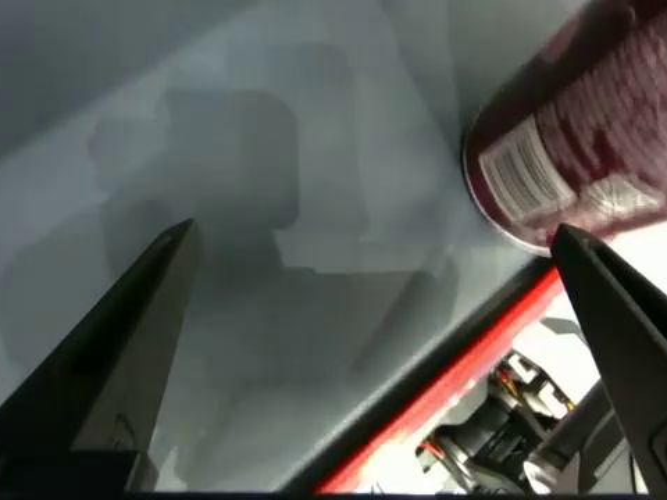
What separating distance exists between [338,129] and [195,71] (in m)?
0.059

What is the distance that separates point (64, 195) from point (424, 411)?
15.0 centimetres

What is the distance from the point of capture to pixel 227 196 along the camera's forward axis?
0.168 meters

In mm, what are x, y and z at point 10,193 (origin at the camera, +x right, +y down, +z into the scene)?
(-112, -20, 161)

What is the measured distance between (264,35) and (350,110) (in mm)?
45

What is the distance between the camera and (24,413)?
72mm

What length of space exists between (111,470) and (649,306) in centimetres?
10.7

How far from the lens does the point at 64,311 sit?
0.156 m

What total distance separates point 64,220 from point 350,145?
0.106 m

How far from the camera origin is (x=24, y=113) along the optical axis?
0.166 m

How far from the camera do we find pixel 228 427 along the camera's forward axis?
0.153m

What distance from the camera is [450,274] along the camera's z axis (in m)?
0.170

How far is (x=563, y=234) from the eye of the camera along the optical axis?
125mm

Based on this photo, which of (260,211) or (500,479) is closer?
(260,211)

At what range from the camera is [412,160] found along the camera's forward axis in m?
0.177

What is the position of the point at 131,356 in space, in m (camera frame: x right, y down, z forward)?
(-0.038, 0.020, 0.087)

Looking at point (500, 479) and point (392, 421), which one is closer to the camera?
point (392, 421)

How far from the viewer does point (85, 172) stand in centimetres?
16.5

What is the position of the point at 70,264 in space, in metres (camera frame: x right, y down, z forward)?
(-0.090, 0.005, 0.159)

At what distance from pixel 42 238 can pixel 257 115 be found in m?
0.087
